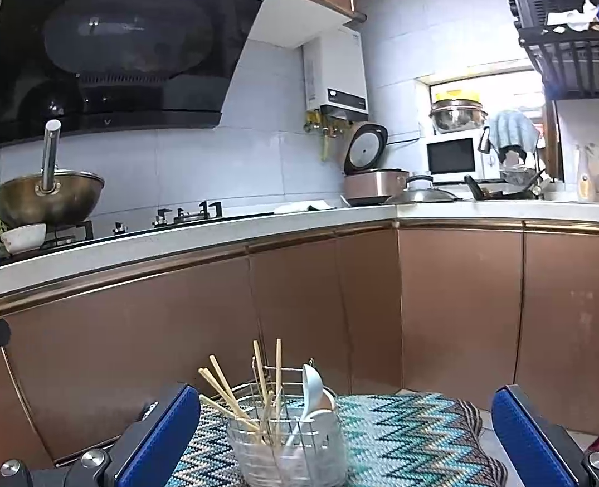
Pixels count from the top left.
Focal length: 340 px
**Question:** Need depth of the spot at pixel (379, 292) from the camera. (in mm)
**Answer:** 1112

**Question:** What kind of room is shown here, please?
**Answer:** A kitchen

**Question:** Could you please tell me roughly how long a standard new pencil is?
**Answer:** About 19 centimetres

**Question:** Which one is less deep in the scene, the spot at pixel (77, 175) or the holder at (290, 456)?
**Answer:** holder at (290, 456)

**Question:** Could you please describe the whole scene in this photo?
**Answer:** This is a kitchen seen from a low viewpoint, with brown cabinets under a pale counter that holds a pan, an open rice cooker and a microwave. In the foreground, a clear basket with chopsticks and a spoon stands on a zigzag-patterned mat. Blue gripper pads are visible at the lower left and right.

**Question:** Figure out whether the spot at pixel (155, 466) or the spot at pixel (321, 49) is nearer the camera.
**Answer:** spot at pixel (155, 466)

